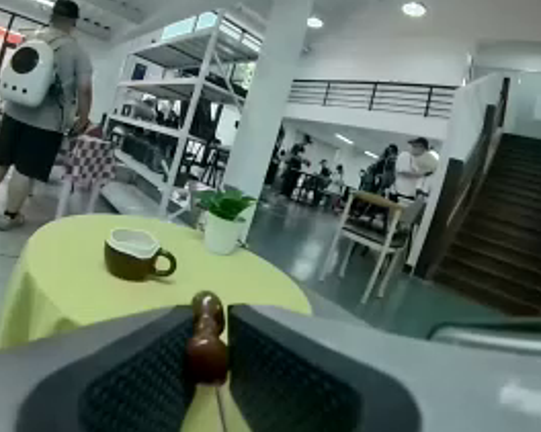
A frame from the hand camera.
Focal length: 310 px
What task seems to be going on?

The gripper is holding a glossy brown object by a round table, perhaps to use it with something there.

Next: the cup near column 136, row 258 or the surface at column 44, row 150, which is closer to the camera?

the cup near column 136, row 258

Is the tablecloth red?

No, the tablecloth is yellow-green.

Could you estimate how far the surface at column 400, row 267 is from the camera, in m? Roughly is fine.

~3.3m

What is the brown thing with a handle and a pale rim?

A mug.

